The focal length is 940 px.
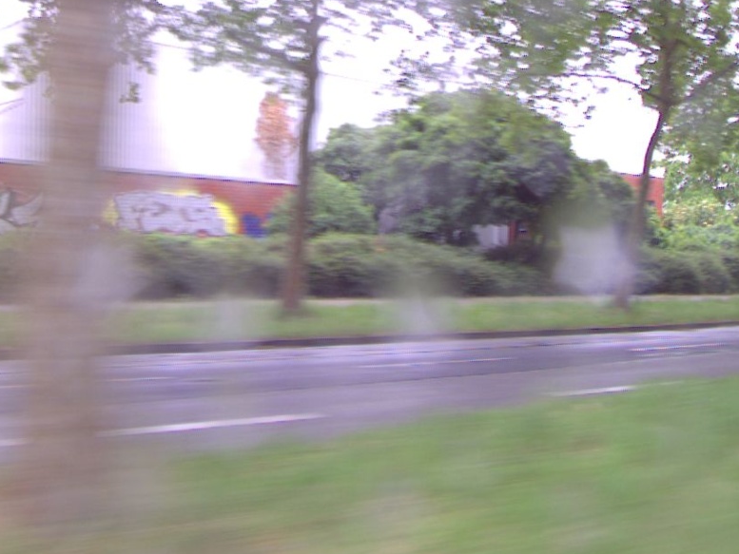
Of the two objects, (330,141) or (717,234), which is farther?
(717,234)

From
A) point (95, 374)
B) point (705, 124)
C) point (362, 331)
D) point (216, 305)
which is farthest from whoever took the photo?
point (705, 124)

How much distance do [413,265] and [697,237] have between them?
18.4 meters

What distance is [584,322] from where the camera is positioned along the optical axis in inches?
873

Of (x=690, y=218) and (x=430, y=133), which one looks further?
(x=690, y=218)

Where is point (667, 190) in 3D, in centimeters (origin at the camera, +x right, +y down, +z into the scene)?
(2265, -636, 7303)

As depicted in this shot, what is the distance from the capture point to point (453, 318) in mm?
20351

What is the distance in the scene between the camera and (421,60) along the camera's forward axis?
23.7 m

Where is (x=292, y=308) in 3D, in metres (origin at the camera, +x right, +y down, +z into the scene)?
(-1.65, 0.63, 19.76)

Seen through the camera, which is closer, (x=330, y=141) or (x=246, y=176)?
(x=246, y=176)

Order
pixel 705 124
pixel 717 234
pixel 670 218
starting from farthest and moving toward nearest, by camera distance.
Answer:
pixel 670 218 → pixel 717 234 → pixel 705 124

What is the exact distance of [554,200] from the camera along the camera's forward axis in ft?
117

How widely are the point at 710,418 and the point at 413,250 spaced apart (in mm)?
24519

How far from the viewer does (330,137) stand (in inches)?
1544

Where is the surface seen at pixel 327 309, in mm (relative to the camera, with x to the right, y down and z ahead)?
(-896, 650, 19690)

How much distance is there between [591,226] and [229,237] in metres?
16.0

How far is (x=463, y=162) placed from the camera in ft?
112

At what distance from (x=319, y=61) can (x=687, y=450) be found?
15.0 m

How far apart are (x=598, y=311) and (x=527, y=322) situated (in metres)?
3.18

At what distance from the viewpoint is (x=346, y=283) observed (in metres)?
29.0

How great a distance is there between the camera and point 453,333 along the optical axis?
19.1 meters

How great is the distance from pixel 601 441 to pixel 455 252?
25971 millimetres

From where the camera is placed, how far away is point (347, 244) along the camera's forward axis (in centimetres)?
2973
